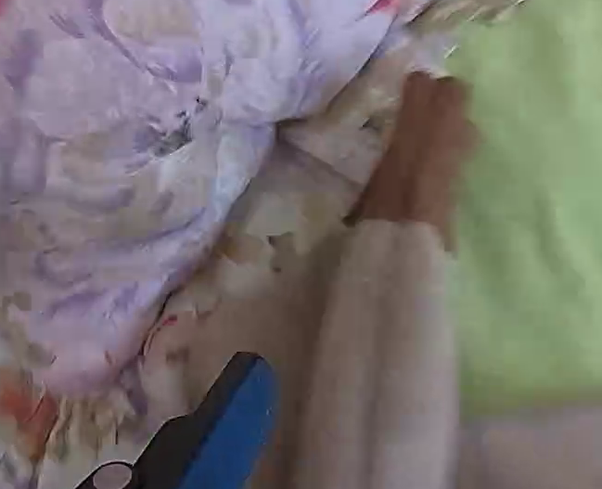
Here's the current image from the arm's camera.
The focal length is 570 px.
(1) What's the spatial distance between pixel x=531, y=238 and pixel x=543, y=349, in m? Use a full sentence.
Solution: The distance from pixel x=531, y=238 to pixel x=543, y=349 is 0.049 m.
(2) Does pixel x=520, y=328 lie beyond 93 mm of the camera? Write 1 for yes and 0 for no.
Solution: 1
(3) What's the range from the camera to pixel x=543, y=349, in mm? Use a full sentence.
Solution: The range from the camera to pixel x=543, y=349 is 199 mm.
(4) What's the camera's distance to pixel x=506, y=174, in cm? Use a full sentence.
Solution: The camera is separated from pixel x=506, y=174 by 23.7 cm.
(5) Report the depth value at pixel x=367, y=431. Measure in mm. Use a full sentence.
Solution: Pixel x=367, y=431 is at a depth of 153 mm.
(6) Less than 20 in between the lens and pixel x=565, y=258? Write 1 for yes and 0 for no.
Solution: 1
